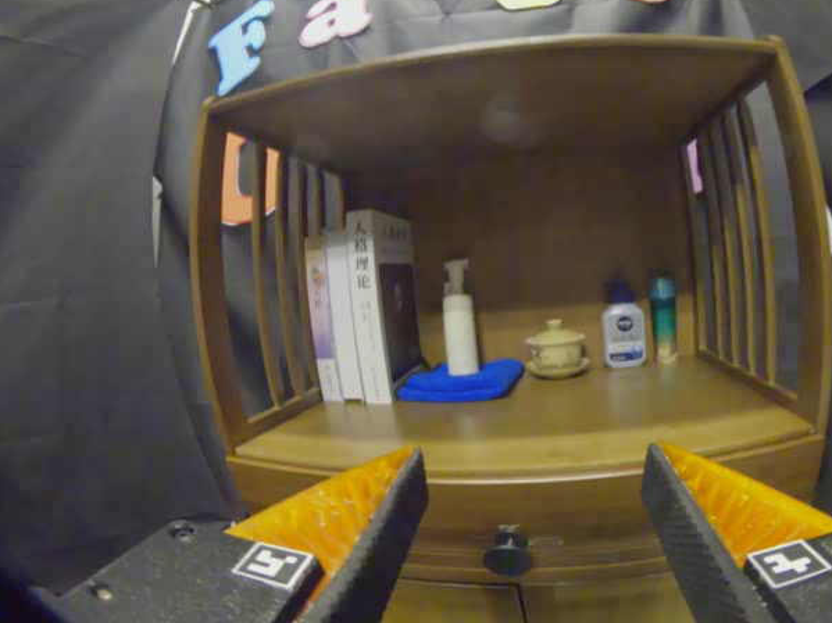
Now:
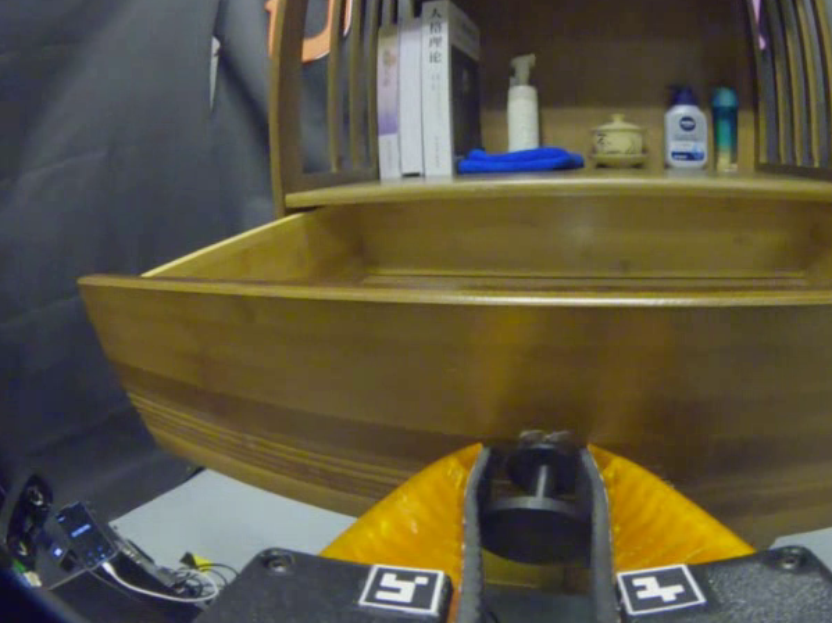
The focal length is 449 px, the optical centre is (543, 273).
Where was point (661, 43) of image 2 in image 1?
[597, 230]
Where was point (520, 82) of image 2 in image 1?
[454, 290]
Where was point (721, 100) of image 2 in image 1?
[659, 291]
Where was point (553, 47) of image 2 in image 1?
[488, 238]
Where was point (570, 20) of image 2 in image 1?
[501, 209]
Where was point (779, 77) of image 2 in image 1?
[721, 268]
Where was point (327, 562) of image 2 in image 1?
on the gripper
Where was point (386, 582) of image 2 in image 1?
on the gripper
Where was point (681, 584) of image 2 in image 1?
on the gripper
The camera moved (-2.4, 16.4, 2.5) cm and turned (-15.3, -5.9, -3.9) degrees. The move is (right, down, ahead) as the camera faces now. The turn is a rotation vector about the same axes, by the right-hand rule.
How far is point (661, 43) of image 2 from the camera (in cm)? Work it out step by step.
Same point in image 1: (597, 230)
Lens distortion: too large to triangulate
Depth ≈ 56.5 cm
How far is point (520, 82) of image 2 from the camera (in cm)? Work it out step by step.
Same point in image 1: (454, 290)
Lens distortion: too large to triangulate
Depth ≈ 58.3 cm
